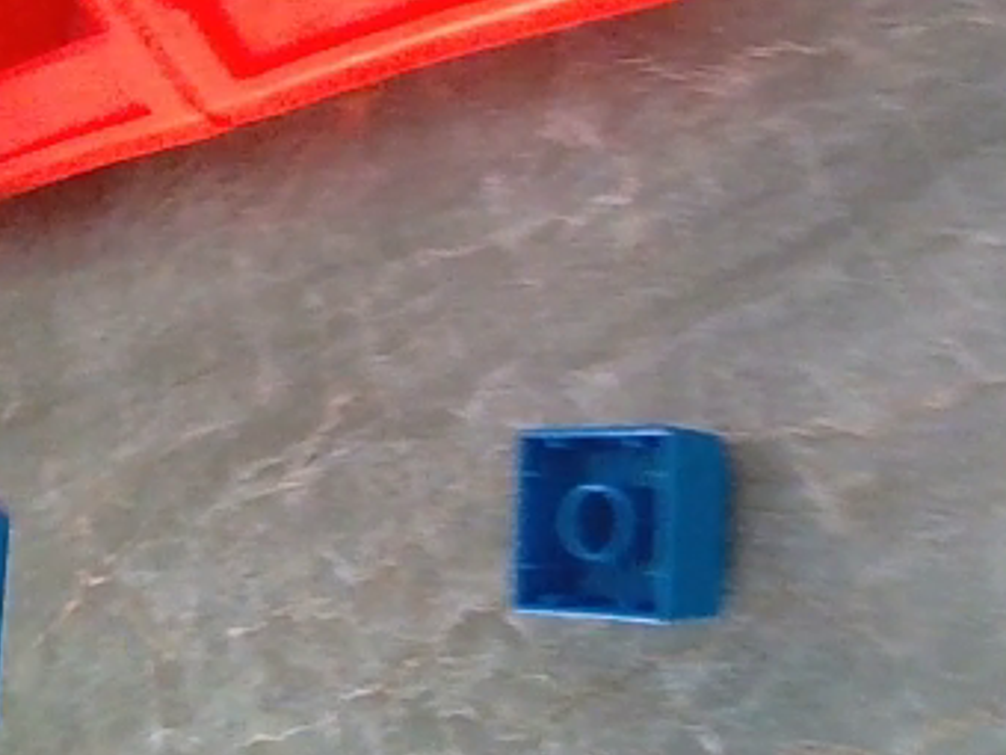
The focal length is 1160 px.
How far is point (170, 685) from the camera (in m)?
0.288
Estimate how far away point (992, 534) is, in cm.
18.0
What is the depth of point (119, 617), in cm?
30.4
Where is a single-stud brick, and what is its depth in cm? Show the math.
Position in the image: (619, 522)
Endpoints: (516, 524), (732, 524)
Apparent size = 732 - 516 = 216 px
Physical size ~ 3.8 cm
Distance = focal length * physical size / apparent size = 1160 * 3.8 / 216 = 20.4 cm
